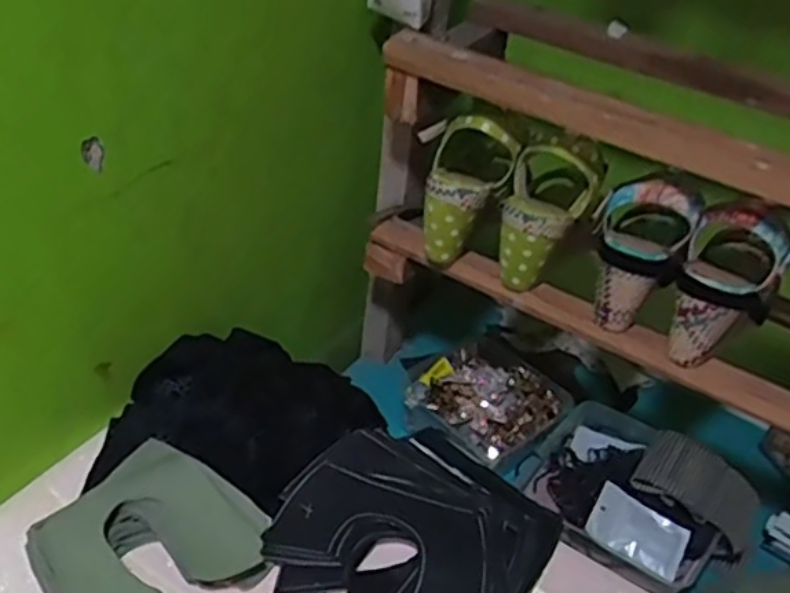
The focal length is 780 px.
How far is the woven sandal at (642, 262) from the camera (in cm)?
70.9
